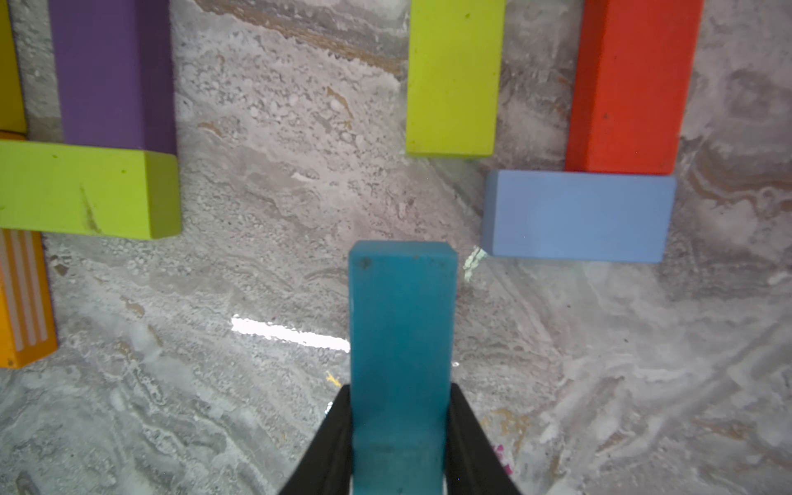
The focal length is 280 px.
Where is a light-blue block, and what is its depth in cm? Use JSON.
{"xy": [559, 215], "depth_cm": 9.6}
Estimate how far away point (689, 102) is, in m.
0.10
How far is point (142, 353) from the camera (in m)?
0.12
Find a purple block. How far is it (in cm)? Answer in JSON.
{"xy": [111, 36], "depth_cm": 9.0}
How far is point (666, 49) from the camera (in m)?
0.09
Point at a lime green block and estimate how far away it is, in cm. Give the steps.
Position in the image: (72, 189)
Edges: (86, 233), (93, 147)
Size in the image = √((93 - 86)² + (233 - 147)²) = 86 px
Physical size ≈ 2.9 cm
Depth = focal length · physical size / size in the image = 280 · 2.9 / 86 = 9.4 cm
